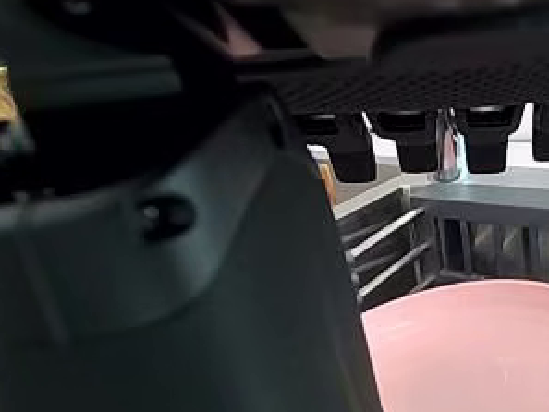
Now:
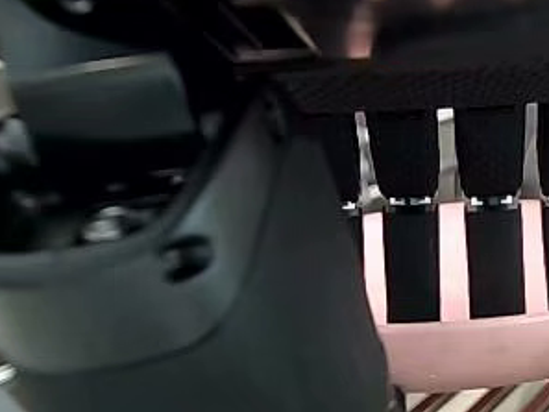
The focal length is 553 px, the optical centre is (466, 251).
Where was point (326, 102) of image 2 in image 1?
on the gripper
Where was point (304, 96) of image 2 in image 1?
on the gripper
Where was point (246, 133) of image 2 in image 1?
on the gripper
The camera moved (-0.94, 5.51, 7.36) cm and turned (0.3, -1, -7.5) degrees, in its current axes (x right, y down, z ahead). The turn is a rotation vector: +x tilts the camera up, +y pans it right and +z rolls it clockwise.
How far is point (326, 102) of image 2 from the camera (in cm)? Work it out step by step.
Same point in image 1: it moves with the camera, so can't triangulate
Depth by eye: about 8.1 cm
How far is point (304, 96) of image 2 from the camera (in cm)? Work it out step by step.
Same point in image 1: it moves with the camera, so can't triangulate
Depth by eye: about 7.8 cm
